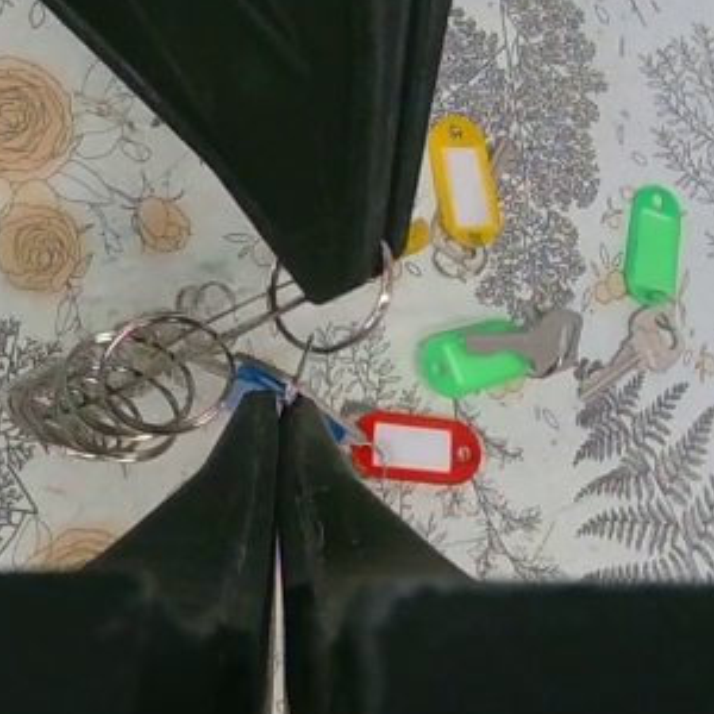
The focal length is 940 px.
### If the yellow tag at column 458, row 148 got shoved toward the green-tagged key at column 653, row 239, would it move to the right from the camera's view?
yes

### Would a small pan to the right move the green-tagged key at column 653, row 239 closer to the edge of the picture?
no

